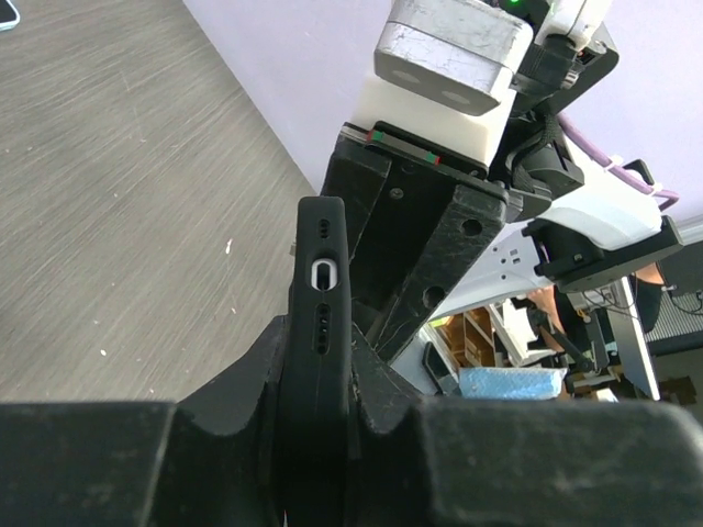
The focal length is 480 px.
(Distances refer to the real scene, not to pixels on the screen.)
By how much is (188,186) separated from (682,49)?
27.89 inches

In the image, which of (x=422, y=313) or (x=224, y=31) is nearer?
(x=422, y=313)

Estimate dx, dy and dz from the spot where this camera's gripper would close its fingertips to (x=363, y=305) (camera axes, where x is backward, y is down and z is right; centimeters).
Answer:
(-7.8, 0.1, 1.9)

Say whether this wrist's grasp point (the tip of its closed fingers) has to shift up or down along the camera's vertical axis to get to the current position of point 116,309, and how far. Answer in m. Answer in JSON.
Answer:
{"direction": "down", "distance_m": 0.027}

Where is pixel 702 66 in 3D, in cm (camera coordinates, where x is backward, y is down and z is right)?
(-69.9, -27.9, 49.4)

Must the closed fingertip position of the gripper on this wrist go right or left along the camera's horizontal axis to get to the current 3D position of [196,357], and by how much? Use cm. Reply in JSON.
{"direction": "left", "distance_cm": 16.0}

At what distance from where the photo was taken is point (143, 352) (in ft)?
1.520

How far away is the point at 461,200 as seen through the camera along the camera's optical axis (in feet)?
0.605

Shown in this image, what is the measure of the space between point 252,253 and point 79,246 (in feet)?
0.838

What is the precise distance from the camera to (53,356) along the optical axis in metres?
0.386

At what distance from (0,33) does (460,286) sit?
0.566m

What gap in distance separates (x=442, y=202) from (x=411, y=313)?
0.050m

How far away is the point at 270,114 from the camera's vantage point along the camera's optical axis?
32.82 inches

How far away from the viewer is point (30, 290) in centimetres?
38.8

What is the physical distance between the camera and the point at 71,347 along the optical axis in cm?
40.2

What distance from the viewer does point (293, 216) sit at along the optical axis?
2.599 ft

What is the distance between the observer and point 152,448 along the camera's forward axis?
0.032 m

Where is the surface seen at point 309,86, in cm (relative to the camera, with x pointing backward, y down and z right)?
(-80.2, -30.2, -7.3)

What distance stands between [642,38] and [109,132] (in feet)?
2.371

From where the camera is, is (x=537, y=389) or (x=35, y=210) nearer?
(x=35, y=210)

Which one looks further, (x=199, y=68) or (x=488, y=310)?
(x=488, y=310)

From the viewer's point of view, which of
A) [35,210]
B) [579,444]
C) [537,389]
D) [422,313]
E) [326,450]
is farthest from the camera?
[537,389]

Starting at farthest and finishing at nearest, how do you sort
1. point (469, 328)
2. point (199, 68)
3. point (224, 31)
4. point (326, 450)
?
point (469, 328) > point (224, 31) > point (199, 68) > point (326, 450)

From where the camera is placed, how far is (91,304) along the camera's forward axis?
1.415ft

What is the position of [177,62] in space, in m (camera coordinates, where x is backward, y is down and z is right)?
(-0.669, -0.293, -0.253)

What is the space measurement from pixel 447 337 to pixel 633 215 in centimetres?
78.5

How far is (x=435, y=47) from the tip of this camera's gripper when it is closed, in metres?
0.095
